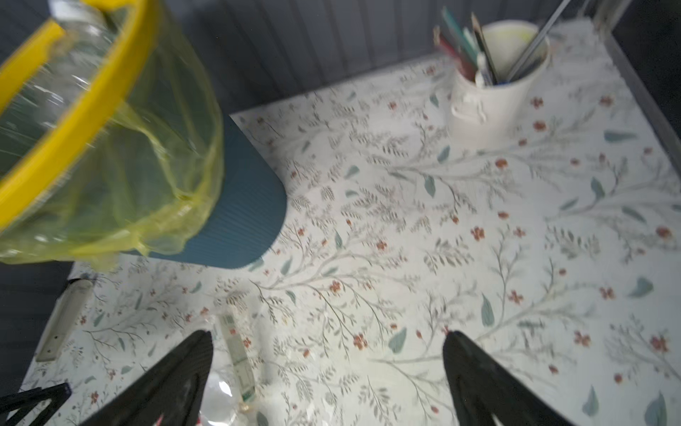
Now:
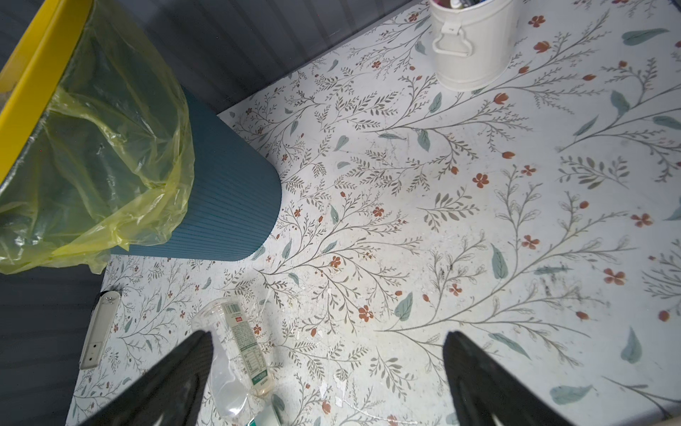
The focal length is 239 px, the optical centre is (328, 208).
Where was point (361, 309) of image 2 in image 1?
[356, 336]
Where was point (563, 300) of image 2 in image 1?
[539, 353]
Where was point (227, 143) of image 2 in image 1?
[248, 158]
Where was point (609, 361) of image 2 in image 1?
[572, 412]
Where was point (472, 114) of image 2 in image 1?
[475, 172]
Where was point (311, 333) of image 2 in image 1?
[303, 354]
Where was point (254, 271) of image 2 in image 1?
[249, 283]
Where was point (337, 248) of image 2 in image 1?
[337, 273]
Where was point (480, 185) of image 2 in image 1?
[476, 238]
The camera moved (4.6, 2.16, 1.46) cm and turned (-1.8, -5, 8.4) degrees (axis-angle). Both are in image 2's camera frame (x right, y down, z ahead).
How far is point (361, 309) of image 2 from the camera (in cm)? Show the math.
Same point in image 1: (356, 336)
Lens distortion: small, but non-square pixels can throw off triangulation
Estimated depth ≈ 30.8 cm
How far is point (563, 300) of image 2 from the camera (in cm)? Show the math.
Same point in image 1: (539, 353)
Lens distortion: small, but non-square pixels can throw off triangulation
Estimated depth ≈ 22.4 cm
